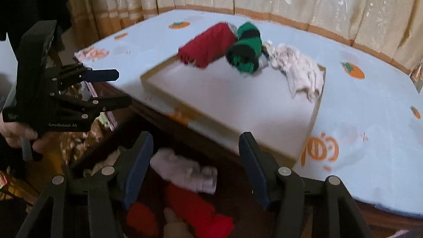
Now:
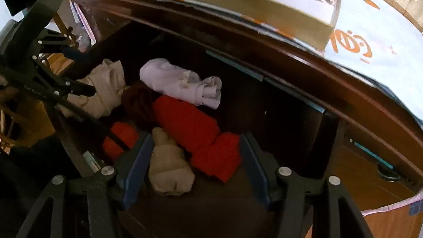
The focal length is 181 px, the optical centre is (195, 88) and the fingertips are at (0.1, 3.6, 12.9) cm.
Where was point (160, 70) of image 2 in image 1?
[167, 161]
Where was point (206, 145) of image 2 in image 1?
[205, 222]
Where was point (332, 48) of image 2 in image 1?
[300, 162]
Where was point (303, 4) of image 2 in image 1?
[285, 112]
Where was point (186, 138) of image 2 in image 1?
[190, 217]
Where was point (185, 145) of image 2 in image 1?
[189, 222]
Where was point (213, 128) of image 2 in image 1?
[210, 210]
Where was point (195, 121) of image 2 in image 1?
[196, 206]
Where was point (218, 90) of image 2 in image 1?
[214, 179]
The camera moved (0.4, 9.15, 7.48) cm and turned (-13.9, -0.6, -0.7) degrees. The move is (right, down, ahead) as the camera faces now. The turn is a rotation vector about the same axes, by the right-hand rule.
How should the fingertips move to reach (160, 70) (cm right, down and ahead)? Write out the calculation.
In image 1: (167, 161)
Lens distortion: too large to triangulate
Depth ≈ 29.1 cm
Right of the camera = (x - centre x) · depth / focal length = (160 - 195) · 29.1 / 181 = -5.6 cm
Down from the camera = (y - centre y) · depth / focal length = (70 - 88) · 29.1 / 181 = -2.9 cm
From the fingertips = (right, down, depth) - fingertips = (-5.6, -2.9, 29.1) - (0.1, 3.6, 12.9) = (-5.7, -6.5, 16.2) cm
Between the fingers? no
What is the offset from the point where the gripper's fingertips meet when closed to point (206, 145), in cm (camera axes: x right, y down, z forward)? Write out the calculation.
In image 1: (205, 222)
Lens distortion: too large to triangulate
Depth ≈ 21.0 cm
Right of the camera ≈ 1.3 cm
Down from the camera ≈ 6.8 cm
From the fingertips = (right, down, depth) - fingertips = (1.3, 6.8, 21.0) - (0.1, 3.6, 12.9) = (1.2, 3.2, 8.1) cm
Between the fingers? no
